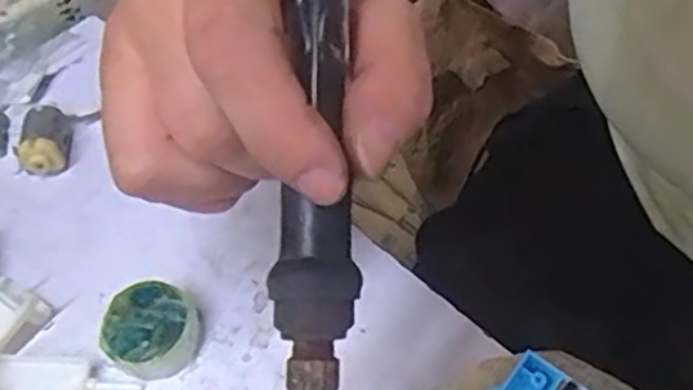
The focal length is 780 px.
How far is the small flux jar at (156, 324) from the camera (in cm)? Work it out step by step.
Edges: (99, 331), (202, 331)
Actual size ≈ 3.8 cm
Size in pixels = 202 − 99 = 103 px
Distance = focal length × actual size / size in pixels = 780 × 3.8 / 103 = 28.8 cm
